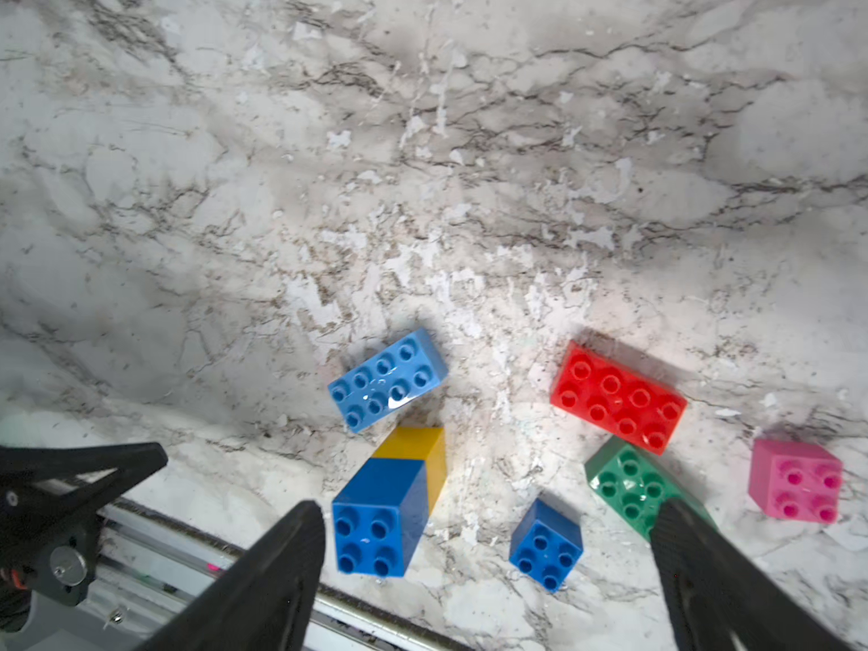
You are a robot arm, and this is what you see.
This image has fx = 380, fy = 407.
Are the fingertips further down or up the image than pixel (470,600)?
up

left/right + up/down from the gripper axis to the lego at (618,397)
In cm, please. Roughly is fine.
right: 7 cm, then down: 4 cm

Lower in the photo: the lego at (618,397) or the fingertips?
the fingertips

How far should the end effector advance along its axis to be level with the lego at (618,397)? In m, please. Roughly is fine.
0.10 m

